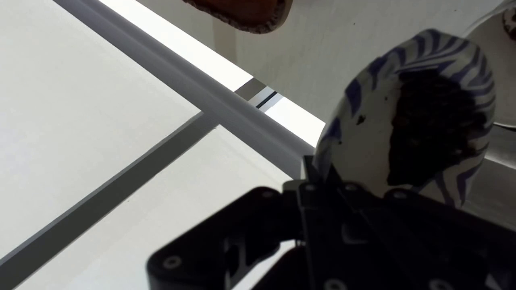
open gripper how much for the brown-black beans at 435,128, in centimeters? Just about 5 centimeters.
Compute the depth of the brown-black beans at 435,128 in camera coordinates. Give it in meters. Looks like 0.18 meters.
